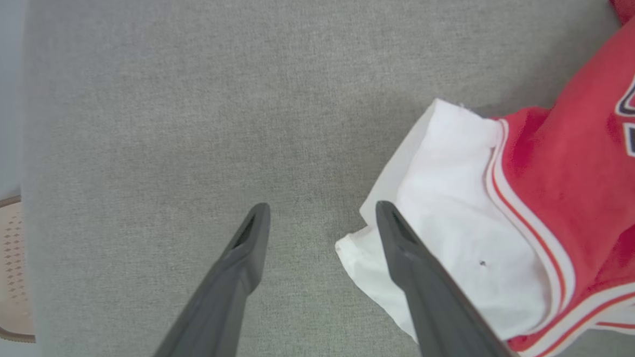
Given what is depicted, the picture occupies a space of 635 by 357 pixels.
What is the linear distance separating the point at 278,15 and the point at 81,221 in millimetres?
225

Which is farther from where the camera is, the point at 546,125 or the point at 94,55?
the point at 94,55

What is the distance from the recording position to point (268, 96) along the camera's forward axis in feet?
0.648

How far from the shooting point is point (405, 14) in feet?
0.620

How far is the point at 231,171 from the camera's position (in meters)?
0.196

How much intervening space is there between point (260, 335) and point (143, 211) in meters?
0.129

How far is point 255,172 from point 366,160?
0.081 metres

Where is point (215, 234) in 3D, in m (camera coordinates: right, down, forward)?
(-0.074, 0.041, 0.196)

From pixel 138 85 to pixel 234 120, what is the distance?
0.294ft

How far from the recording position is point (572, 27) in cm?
17.3

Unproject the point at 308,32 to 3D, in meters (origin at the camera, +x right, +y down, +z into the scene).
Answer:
(-0.007, -0.112, 0.198)

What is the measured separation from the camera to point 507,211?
13.2 cm

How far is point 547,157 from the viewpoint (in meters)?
0.137

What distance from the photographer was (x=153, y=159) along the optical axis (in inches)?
8.06

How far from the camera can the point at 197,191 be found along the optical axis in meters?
0.199

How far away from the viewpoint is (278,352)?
0.655 feet

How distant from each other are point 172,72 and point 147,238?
13.1 centimetres

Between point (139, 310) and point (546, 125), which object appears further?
point (139, 310)

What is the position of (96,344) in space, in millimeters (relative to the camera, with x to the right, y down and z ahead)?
(-173, 130, 207)

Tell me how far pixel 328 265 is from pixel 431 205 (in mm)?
89
